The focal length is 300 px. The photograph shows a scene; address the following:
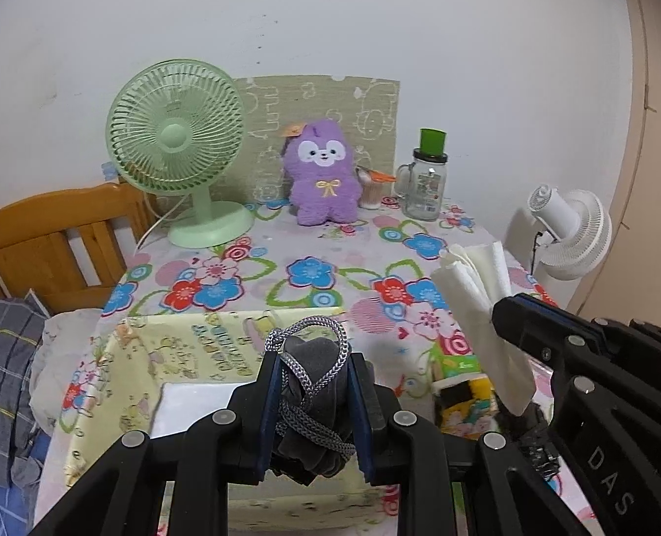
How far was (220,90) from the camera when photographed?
349 millimetres

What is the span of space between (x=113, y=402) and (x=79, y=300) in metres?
0.748

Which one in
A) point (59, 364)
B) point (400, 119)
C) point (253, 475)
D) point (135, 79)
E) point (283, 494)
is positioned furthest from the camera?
point (400, 119)

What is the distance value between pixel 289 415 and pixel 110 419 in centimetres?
16.8

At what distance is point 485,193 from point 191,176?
2.461 feet

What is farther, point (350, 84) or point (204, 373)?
point (350, 84)

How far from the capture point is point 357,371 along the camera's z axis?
106 mm

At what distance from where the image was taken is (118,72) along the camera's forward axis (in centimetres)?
41.5

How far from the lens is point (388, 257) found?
0.485 meters

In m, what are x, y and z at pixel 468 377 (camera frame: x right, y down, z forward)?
(0.117, 0.090, 0.223)

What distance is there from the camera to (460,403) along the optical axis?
21.3 centimetres

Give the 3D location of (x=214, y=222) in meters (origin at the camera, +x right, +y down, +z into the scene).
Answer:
(-0.214, -0.087, 0.529)

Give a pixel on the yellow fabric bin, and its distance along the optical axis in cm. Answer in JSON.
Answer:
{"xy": [190, 346], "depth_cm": 23.2}

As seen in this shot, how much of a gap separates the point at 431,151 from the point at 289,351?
537 mm

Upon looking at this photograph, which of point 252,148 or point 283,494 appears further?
point 252,148

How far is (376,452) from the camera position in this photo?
7.1 centimetres

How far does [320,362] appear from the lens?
111mm

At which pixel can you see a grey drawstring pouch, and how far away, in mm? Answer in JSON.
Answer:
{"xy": [312, 381], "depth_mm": 106}

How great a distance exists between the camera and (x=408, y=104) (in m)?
0.601
